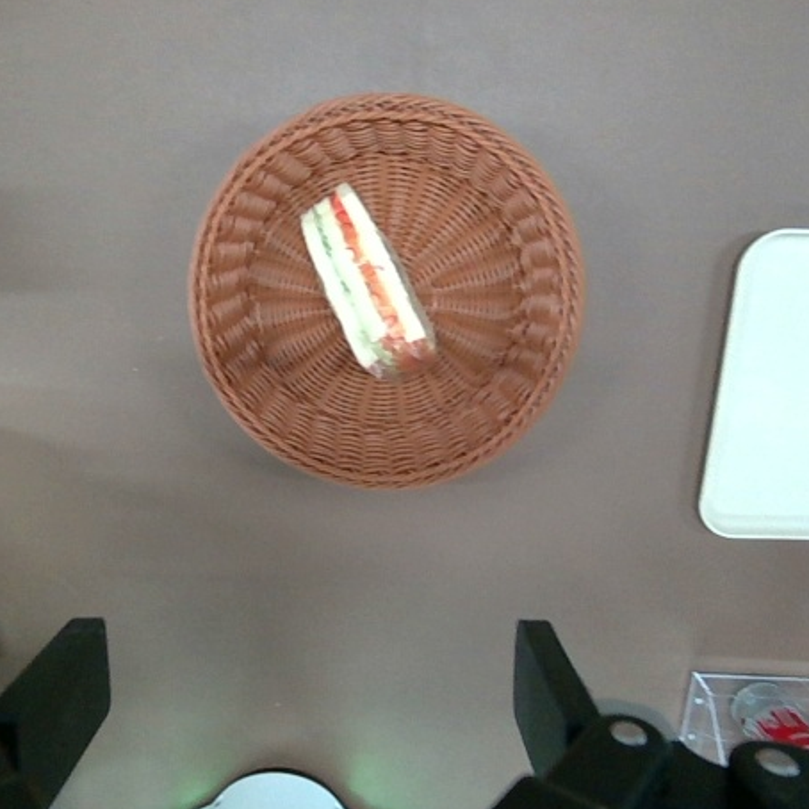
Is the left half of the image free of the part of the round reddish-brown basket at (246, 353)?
no
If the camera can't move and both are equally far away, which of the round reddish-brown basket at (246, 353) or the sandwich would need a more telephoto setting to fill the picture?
the sandwich
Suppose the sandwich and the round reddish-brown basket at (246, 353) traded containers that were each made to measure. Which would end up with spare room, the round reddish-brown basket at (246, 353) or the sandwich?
the sandwich
